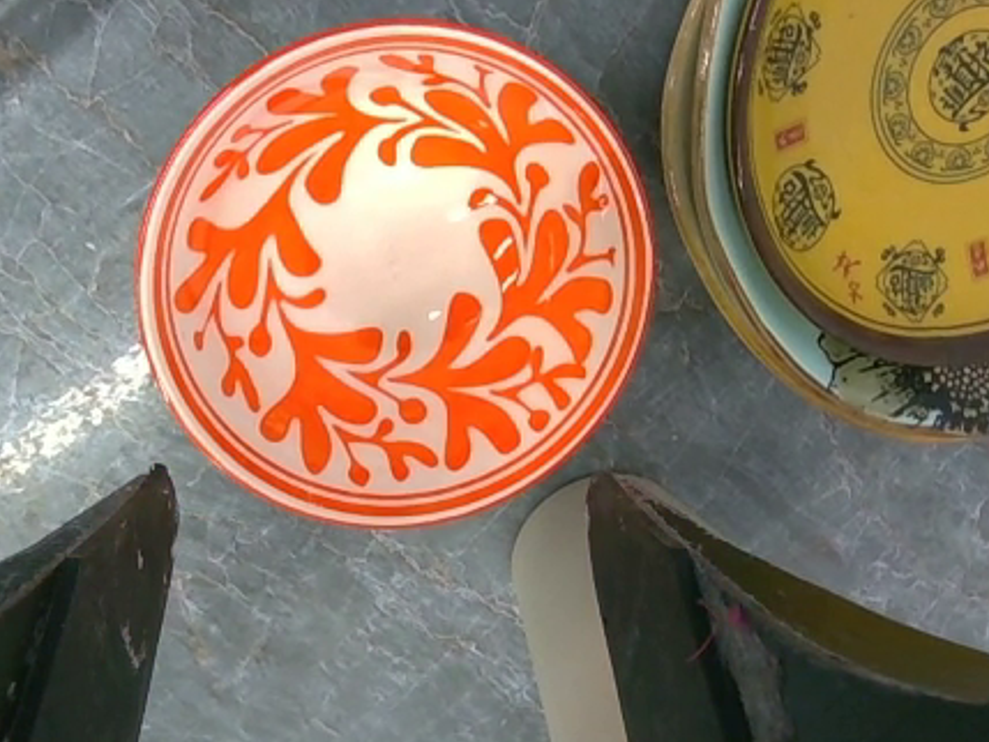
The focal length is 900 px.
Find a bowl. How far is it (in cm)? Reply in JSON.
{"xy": [399, 263], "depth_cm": 24.1}
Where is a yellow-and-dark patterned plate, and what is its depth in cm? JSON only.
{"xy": [932, 104], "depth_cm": 23.3}
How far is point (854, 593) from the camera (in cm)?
32.0
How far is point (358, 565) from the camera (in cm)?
28.9
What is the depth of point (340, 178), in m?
0.230
